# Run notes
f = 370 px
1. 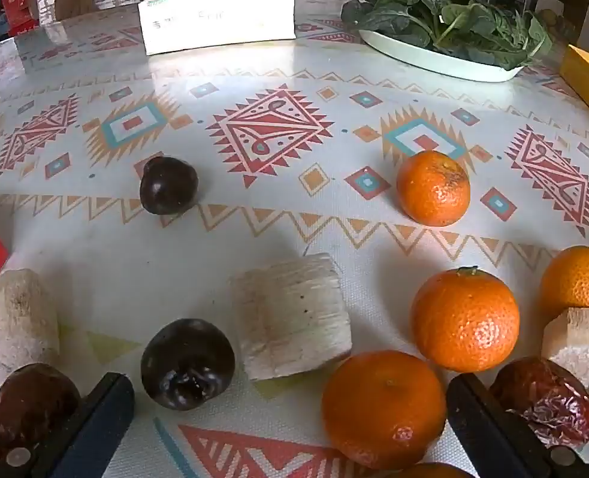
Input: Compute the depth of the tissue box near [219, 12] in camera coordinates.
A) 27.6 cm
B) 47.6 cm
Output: A
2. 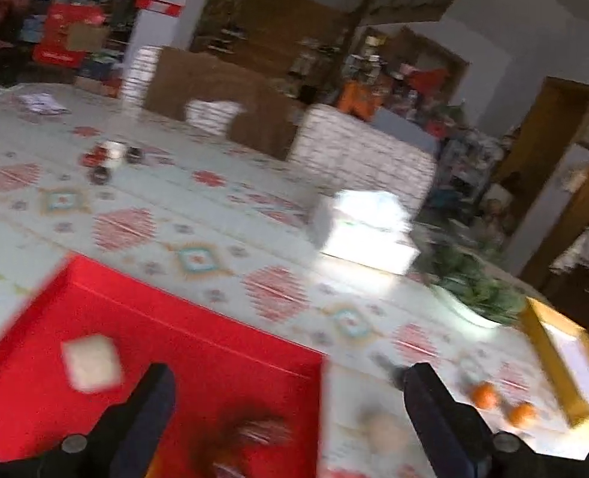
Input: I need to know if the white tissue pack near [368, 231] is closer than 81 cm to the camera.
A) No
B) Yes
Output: B
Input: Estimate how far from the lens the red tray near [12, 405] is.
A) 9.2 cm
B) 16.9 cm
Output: B
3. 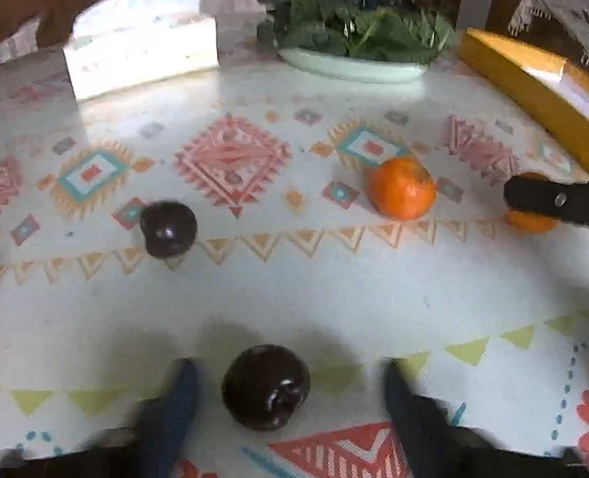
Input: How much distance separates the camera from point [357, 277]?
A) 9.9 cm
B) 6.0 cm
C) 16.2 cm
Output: C
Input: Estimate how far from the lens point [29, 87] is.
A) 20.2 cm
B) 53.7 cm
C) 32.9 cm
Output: C
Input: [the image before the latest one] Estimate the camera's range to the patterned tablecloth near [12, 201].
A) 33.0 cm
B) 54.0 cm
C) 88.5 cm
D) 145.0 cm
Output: A
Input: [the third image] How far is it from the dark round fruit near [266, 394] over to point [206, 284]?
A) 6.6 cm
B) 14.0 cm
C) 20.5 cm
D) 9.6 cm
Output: A
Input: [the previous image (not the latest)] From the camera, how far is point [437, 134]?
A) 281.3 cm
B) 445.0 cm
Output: A
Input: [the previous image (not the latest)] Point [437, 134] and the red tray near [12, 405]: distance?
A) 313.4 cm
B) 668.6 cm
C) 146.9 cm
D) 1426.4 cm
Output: A
